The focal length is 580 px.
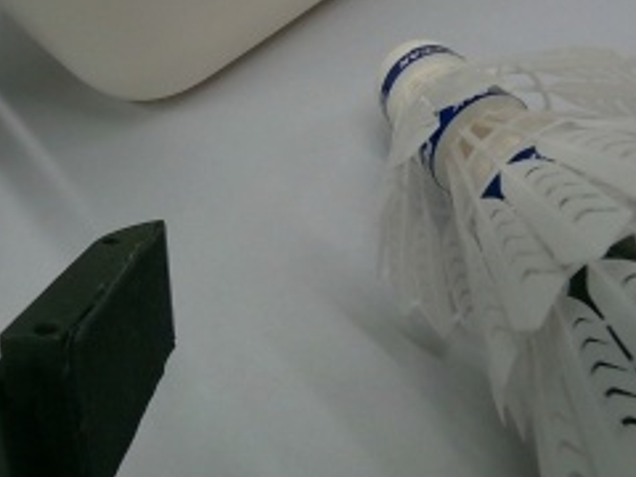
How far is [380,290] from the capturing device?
5.49 inches

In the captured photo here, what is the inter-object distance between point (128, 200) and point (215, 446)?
84mm

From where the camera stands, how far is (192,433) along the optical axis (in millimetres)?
129

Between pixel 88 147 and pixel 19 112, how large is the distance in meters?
0.04

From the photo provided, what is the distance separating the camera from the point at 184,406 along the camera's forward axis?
0.436ft

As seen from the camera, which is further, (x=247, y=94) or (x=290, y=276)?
(x=247, y=94)

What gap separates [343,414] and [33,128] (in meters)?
0.16

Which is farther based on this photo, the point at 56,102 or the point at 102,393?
the point at 56,102

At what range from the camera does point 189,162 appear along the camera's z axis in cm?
18.0

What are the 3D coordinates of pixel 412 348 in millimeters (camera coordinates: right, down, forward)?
(21, 24, 129)

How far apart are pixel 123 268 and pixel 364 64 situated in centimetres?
13.1

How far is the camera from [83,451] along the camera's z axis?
0.230ft

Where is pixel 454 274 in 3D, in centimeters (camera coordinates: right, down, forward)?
(3.1, 0.8, 13.1)

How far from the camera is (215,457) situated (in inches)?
4.90

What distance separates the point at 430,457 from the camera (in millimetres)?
115

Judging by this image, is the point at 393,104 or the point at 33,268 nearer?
the point at 393,104

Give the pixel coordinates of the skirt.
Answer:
[610,250]

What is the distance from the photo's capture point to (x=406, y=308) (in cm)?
13.5
